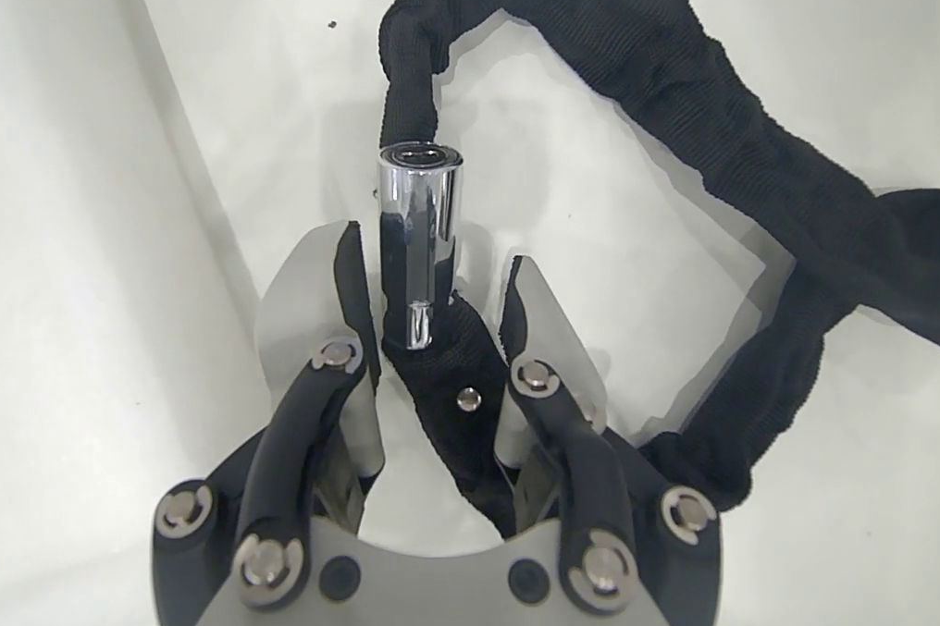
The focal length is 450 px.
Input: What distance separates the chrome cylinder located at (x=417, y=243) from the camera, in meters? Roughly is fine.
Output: That's 0.10 meters.
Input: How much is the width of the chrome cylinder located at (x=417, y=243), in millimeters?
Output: The chrome cylinder located at (x=417, y=243): about 17 millimeters.
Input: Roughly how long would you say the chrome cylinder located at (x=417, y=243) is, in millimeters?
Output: I make the chrome cylinder located at (x=417, y=243) about 51 millimeters.
